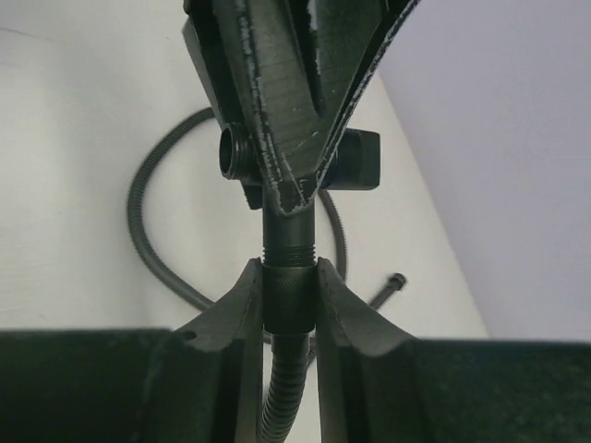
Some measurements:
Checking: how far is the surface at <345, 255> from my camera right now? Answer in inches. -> Estimated at 19 inches.
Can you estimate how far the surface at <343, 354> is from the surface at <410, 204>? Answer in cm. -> Looks like 62 centimeters.
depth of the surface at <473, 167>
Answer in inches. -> I'd estimate 25 inches.
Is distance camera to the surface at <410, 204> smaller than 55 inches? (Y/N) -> Y
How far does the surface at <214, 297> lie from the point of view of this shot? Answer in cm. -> Its depth is about 35 centimeters.
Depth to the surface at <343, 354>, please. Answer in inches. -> Estimated at 3 inches.
